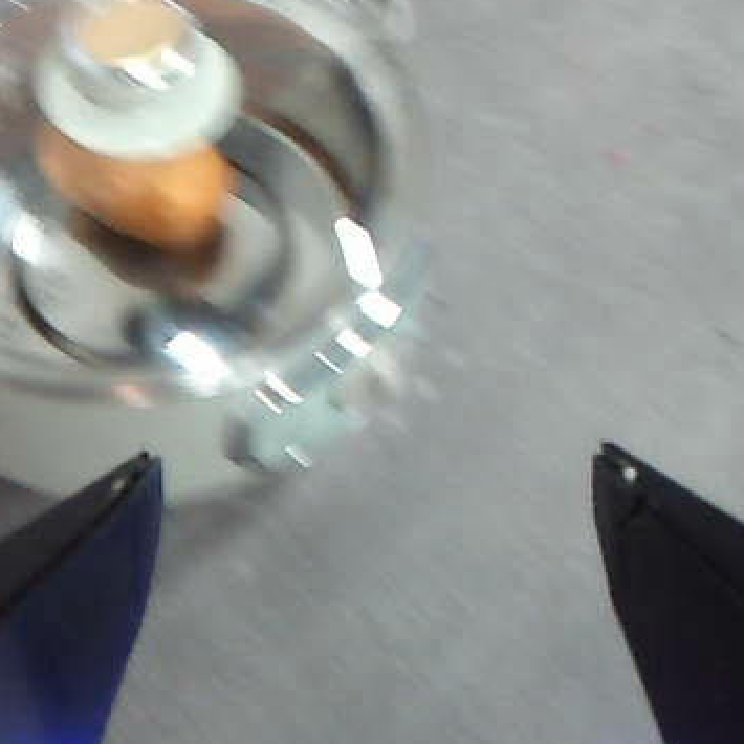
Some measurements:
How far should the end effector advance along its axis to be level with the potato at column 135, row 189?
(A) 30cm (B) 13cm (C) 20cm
(A) 30cm
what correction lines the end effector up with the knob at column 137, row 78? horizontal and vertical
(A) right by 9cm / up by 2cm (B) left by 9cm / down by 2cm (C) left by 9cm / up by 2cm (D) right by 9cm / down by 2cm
(C) left by 9cm / up by 2cm
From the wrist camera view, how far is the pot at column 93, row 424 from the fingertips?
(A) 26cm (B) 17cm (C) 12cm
(A) 26cm
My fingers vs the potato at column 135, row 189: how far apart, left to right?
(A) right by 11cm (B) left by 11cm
(B) left by 11cm
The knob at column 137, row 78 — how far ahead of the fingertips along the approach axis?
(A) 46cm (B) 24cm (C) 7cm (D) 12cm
(B) 24cm
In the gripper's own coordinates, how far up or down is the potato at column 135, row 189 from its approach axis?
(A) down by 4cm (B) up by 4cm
(A) down by 4cm
